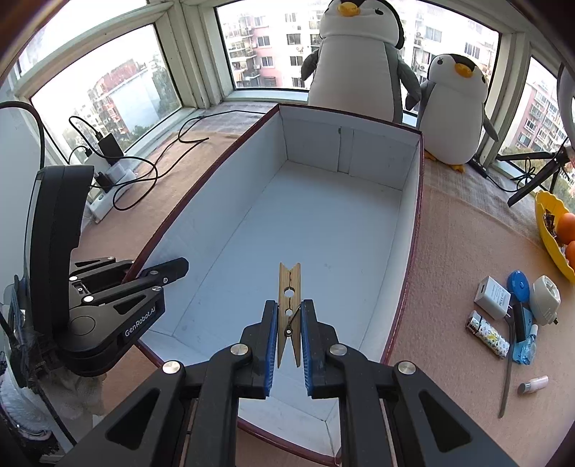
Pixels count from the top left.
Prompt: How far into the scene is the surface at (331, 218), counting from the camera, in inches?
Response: 10.6 inches or so.

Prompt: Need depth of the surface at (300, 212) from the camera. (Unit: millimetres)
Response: I'd estimate 277 millimetres.

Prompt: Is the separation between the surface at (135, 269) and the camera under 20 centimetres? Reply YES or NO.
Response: YES.

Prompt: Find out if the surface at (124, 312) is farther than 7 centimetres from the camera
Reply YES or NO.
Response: YES.

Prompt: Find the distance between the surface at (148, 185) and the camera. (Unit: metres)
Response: Depth: 0.356 metres.

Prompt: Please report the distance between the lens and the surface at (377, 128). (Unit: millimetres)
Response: The surface at (377, 128) sits about 221 millimetres away.

